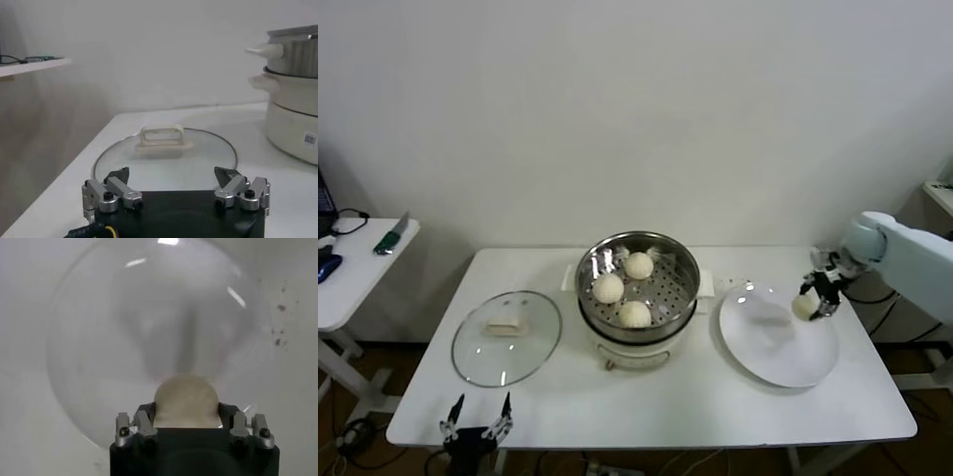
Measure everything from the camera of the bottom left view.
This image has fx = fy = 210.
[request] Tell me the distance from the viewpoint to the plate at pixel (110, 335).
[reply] 31 centimeters
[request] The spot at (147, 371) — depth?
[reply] 31 centimeters
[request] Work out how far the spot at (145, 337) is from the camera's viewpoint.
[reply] 31 centimeters
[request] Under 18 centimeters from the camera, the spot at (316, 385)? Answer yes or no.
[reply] no
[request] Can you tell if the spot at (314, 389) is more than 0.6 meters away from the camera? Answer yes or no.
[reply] no
